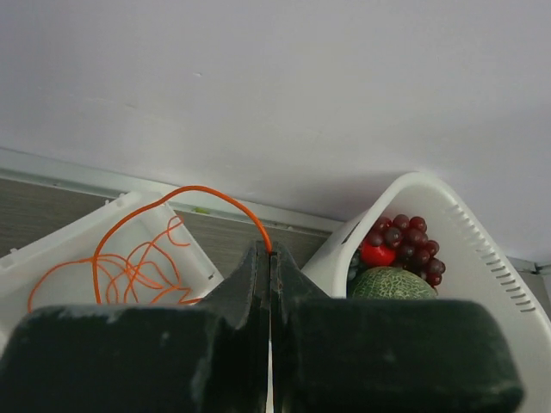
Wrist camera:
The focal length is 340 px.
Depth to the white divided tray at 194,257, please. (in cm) 34.0 centimetres
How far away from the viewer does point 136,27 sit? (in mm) 225 millimetres
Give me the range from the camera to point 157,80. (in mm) 269 millimetres
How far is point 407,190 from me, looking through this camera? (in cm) 41.3 centimetres
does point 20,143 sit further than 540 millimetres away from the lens No
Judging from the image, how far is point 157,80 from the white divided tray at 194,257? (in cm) 16.8 centimetres
